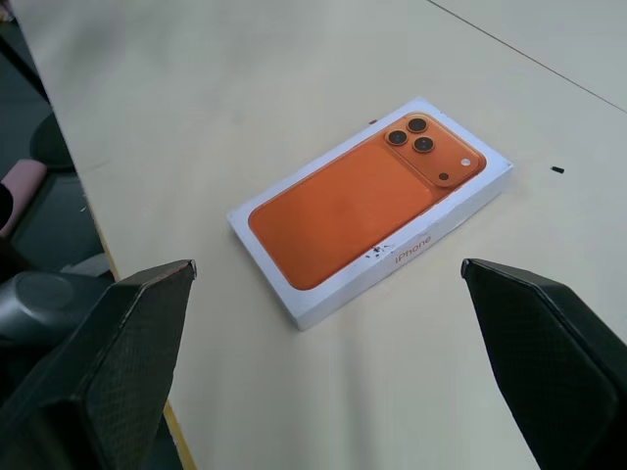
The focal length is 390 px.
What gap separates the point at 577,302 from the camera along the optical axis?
0.07 meters

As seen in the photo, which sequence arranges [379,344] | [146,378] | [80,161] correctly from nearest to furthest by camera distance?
[146,378] < [379,344] < [80,161]

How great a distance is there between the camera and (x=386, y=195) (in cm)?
24.9

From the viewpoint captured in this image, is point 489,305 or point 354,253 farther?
point 354,253

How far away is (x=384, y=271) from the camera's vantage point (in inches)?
9.49

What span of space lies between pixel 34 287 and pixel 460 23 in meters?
0.53

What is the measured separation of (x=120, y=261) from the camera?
29.5 cm

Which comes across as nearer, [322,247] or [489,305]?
[489,305]

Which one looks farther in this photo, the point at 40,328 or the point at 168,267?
the point at 40,328

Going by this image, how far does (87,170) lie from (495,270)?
377 millimetres

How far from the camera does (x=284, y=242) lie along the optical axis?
0.24 meters

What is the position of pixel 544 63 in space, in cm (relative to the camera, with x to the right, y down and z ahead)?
(20.3, -14.8, 32.9)

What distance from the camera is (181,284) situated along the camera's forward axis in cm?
9.4

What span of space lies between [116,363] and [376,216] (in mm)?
198

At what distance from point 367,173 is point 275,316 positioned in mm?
112

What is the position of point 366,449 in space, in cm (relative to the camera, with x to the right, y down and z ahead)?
(3.0, 11.0, 19.5)

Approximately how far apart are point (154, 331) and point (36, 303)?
1.418 ft

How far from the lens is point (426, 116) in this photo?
27.9cm

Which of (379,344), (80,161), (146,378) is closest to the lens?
(146,378)

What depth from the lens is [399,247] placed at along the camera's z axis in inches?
9.11

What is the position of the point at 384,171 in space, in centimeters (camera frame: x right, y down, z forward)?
(5.1, -4.2, 25.9)

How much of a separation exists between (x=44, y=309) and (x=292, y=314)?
341 mm

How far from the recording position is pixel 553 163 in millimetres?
274
